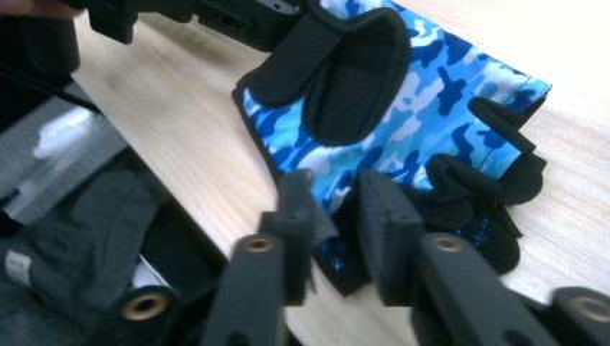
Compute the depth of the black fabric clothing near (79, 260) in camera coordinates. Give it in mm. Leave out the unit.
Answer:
255
